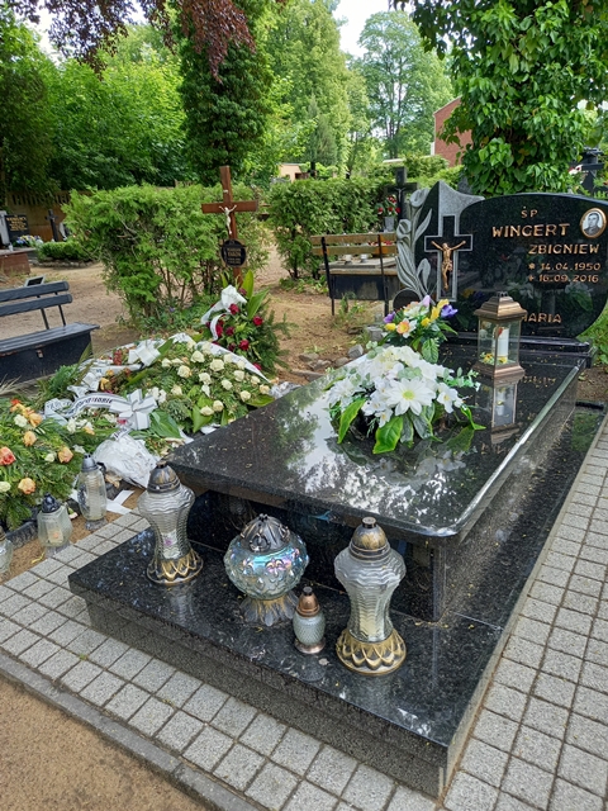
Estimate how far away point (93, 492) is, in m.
2.430
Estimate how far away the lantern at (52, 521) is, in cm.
237.8
